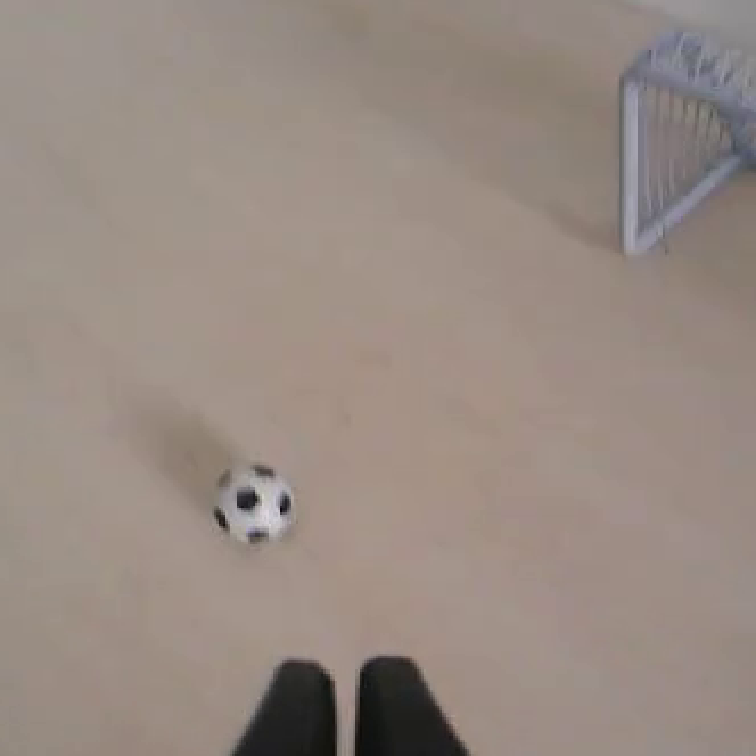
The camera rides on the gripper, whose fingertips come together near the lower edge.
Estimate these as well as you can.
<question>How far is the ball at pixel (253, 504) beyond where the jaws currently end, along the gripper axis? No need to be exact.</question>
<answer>0.36 m</answer>
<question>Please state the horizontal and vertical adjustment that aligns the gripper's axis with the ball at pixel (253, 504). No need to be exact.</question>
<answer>0.04 m left; 0.13 m down</answer>
